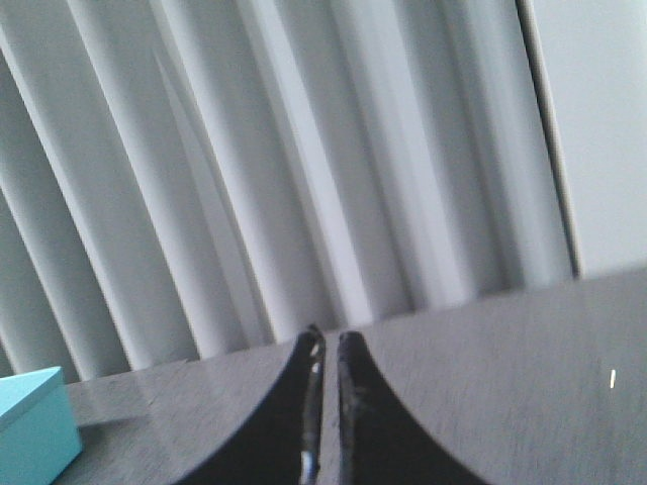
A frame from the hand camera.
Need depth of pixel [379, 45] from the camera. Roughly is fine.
62 centimetres
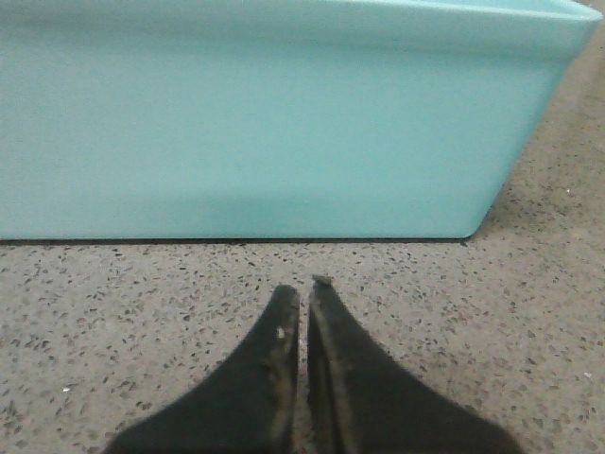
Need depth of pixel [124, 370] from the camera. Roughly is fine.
14 centimetres
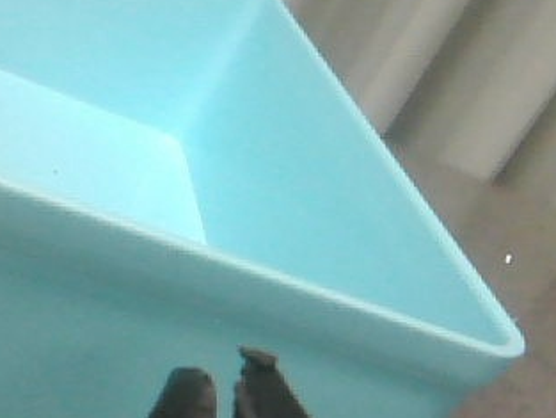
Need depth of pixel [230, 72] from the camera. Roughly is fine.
45 centimetres
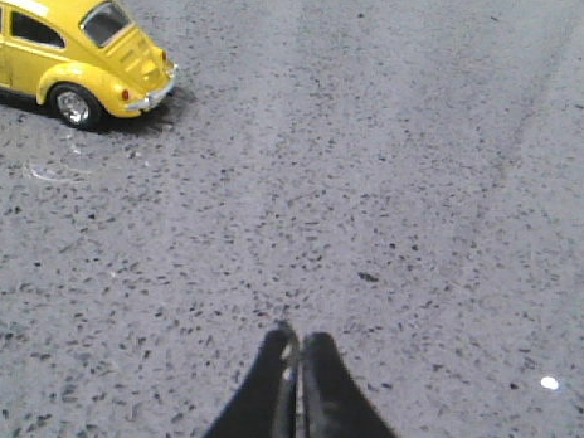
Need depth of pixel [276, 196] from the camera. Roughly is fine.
21 centimetres
